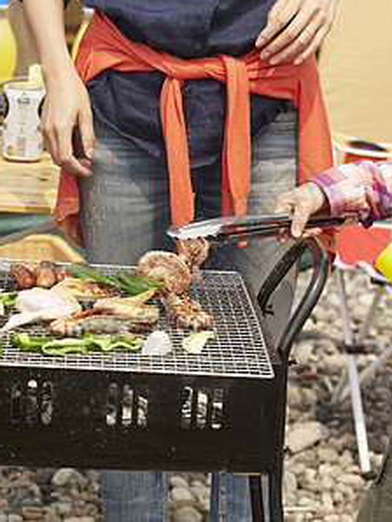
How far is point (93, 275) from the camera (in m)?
2.240
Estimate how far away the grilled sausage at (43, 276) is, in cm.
218.2
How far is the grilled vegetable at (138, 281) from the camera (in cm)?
219.0
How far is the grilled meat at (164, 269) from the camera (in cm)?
220.5
